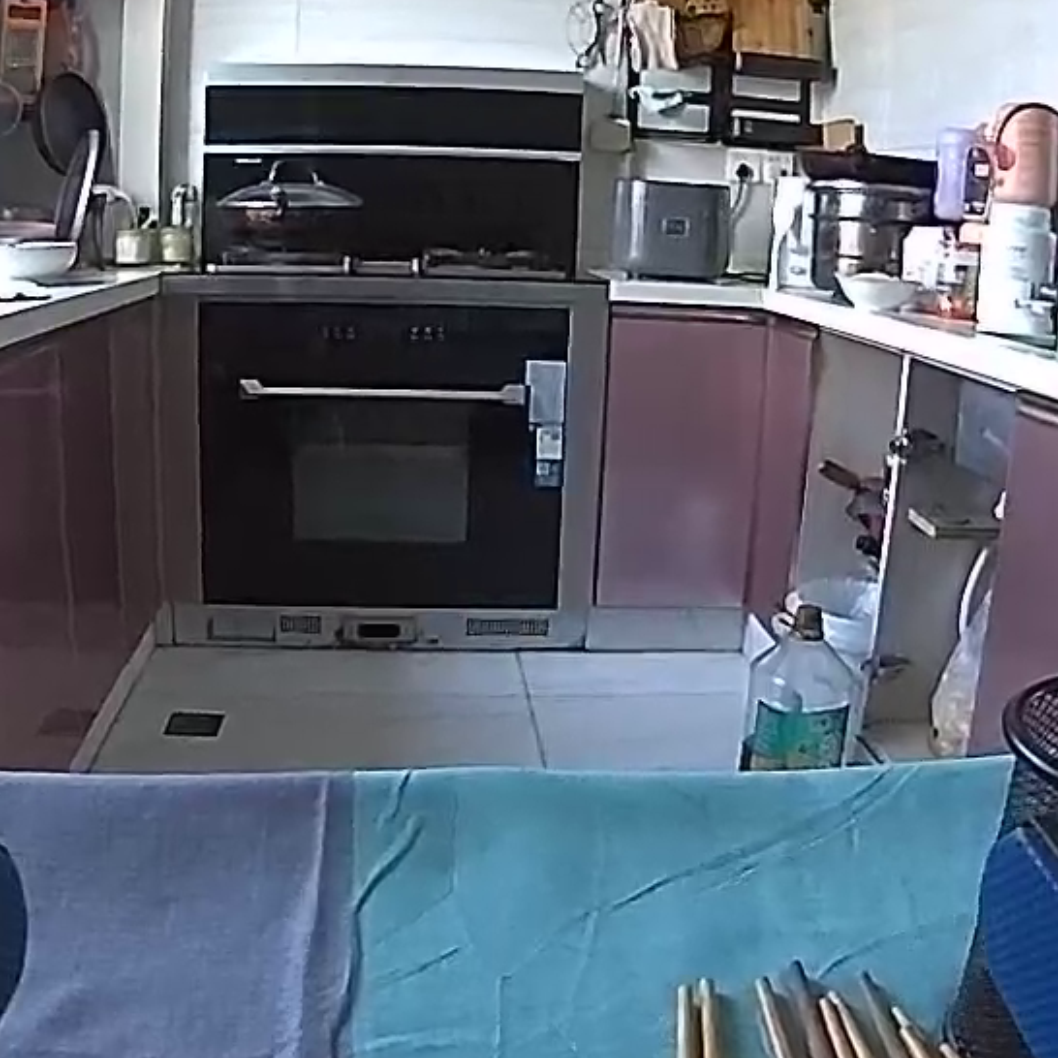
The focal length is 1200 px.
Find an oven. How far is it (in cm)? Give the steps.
Location: (386, 466)
Opposite edges: (188, 456), (596, 463)
Size in pixels = sqrt((596 - 188)^2 + (463 - 456)^2) = 408 px
Real size ≈ 82.4 cm
Distance from the camera = focal length * real size / size in pixels = 1200 * 82.4 / 408 = 242.4 cm
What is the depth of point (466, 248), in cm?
261.8
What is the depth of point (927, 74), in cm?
220.1
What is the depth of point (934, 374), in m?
1.677
